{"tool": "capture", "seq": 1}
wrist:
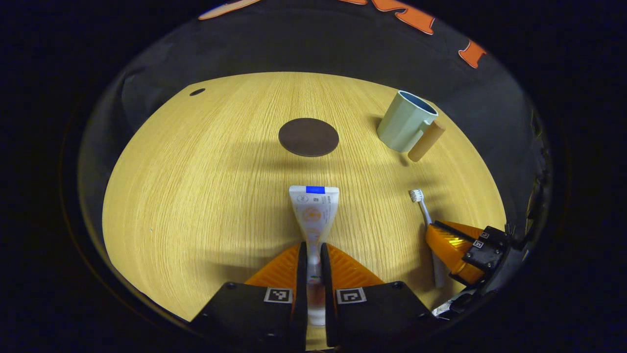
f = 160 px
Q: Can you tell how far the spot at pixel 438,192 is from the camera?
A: 22.1 cm
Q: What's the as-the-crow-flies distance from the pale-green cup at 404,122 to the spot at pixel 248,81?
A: 42.9 cm
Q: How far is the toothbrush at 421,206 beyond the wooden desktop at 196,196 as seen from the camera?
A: 3.1 cm
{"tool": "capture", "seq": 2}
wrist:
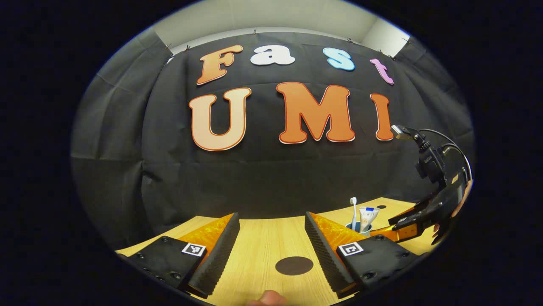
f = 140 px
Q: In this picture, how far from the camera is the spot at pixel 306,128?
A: 59.1 cm
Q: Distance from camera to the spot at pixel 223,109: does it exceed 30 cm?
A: Yes
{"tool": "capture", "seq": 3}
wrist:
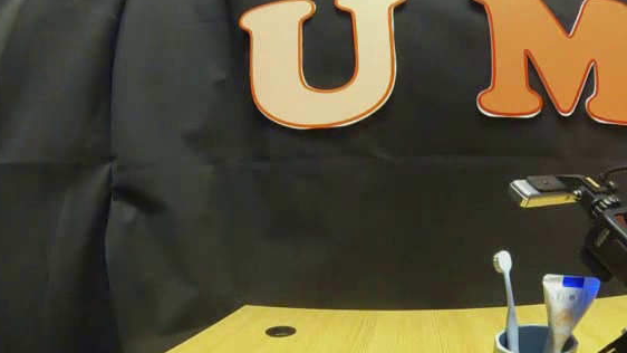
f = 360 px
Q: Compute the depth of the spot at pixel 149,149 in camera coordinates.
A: 64.4 cm
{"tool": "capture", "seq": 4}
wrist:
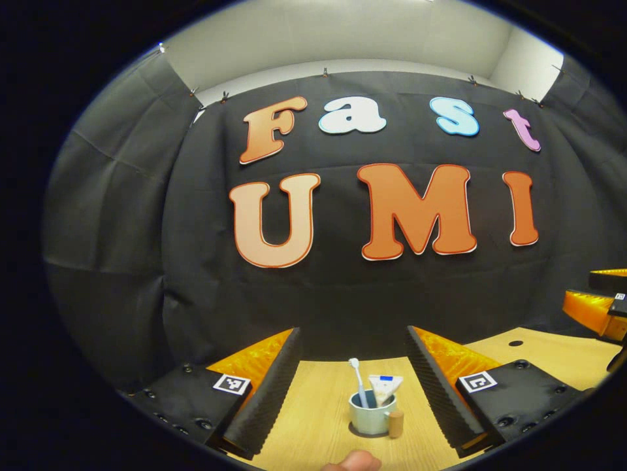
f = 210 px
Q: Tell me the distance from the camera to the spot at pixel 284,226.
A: 64.9 cm
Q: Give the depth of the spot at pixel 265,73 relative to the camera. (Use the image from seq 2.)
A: 57.6 cm
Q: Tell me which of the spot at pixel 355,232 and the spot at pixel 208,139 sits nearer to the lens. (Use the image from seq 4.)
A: The spot at pixel 355,232
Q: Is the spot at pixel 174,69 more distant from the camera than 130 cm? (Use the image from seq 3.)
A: No
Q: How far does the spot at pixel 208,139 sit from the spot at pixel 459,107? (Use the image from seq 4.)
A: 108.5 cm
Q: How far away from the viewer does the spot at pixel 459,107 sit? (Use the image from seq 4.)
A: 56.9 cm
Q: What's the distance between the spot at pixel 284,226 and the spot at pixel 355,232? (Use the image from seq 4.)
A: 21.8 cm
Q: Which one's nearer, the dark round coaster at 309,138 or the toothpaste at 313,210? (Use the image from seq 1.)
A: The toothpaste
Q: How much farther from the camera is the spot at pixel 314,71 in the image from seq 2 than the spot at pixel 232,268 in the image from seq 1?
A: 45.9 cm
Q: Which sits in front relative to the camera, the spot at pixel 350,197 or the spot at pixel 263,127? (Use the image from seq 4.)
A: The spot at pixel 350,197
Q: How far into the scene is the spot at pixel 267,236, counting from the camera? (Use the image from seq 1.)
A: 15.3 cm
